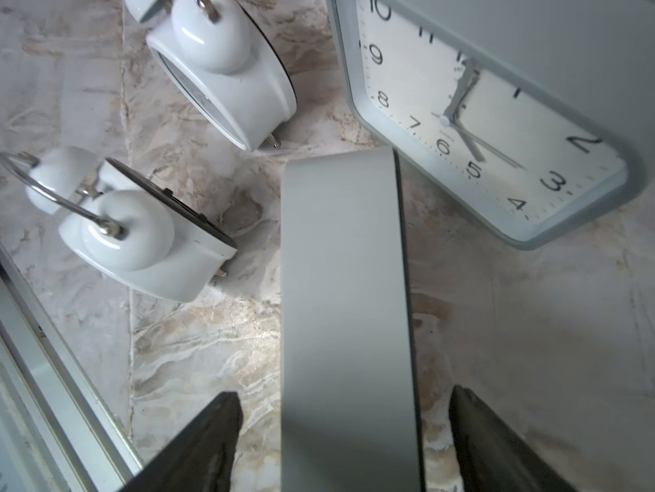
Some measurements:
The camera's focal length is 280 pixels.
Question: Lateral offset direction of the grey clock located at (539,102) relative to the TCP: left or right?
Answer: Right!

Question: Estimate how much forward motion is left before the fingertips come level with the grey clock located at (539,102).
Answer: Something like 4.1cm.

